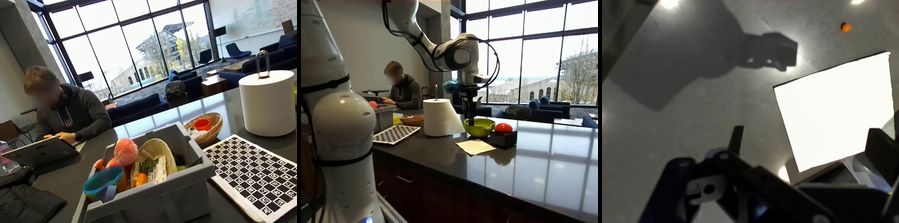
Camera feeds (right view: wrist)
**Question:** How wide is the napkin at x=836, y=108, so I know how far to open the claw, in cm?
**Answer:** I'd put it at 16.1 cm.

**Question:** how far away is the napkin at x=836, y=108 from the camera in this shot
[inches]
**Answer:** Estimated at 12.9 in.

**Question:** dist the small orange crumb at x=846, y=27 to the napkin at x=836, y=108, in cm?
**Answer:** Around 11.1 cm, point to point.

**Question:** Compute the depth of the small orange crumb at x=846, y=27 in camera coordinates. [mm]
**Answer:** Roughly 283 mm.

